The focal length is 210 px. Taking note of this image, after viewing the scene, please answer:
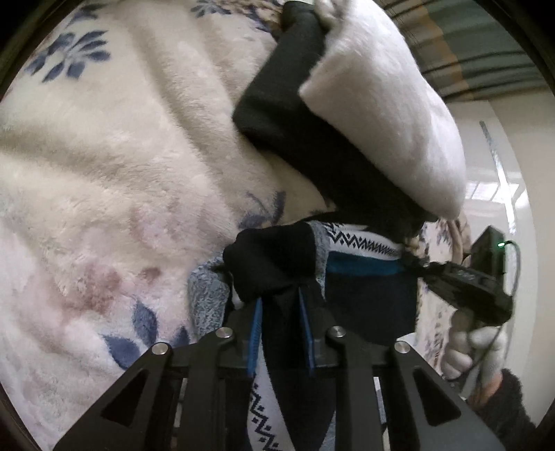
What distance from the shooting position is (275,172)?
14.4 cm

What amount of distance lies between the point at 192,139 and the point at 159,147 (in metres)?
0.021

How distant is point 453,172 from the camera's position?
0.163 metres

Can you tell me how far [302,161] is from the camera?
0.146 metres

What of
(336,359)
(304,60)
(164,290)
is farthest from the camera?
(304,60)

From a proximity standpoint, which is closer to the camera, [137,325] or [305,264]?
[137,325]

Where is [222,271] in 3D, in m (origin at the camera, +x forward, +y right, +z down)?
(0.111, -0.033, 0.020)

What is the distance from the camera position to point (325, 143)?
13.6cm

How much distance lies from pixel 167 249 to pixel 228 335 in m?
0.054

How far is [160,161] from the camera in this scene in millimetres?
95

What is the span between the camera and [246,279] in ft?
0.347

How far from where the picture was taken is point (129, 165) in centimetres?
8.4

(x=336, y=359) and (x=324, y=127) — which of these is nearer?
(x=336, y=359)

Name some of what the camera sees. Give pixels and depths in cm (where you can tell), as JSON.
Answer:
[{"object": "pale floor", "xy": [520, 208]}, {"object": "small patterned garment", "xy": [361, 278]}, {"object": "floral fleece blanket", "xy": [104, 173], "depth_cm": 7.5}]

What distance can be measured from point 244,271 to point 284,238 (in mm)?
31

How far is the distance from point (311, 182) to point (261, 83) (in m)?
0.088

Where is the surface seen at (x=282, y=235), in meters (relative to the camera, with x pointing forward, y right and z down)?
(0.123, 0.000, 0.000)

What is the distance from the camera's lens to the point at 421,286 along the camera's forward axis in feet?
1.182
